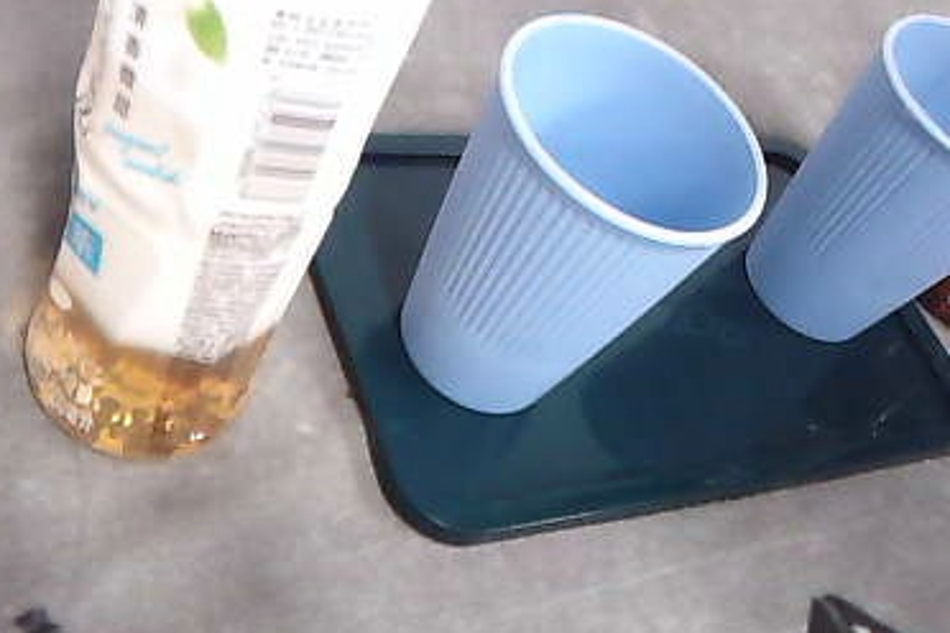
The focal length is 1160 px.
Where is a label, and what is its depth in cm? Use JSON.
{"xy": [233, 77], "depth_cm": 21.9}
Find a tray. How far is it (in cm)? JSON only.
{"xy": [711, 402], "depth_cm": 42.6}
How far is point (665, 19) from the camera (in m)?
0.57
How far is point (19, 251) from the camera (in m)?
0.35
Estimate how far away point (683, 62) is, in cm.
34.7
